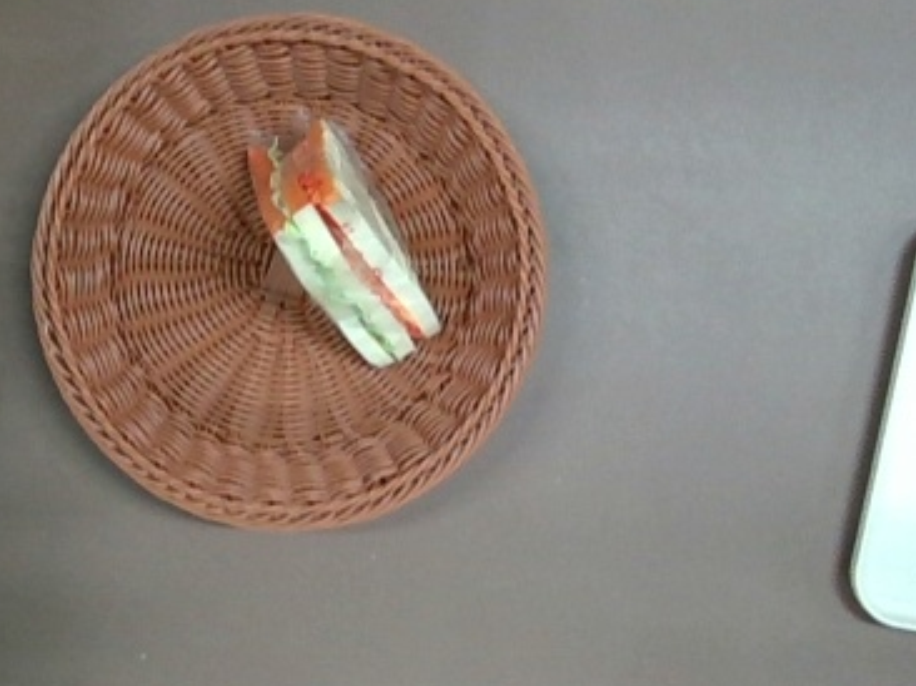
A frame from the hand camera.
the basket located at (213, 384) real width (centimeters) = 29.1
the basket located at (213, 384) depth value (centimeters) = 59.1
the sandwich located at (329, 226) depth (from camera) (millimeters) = 481
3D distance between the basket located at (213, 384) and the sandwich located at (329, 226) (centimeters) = 15.4
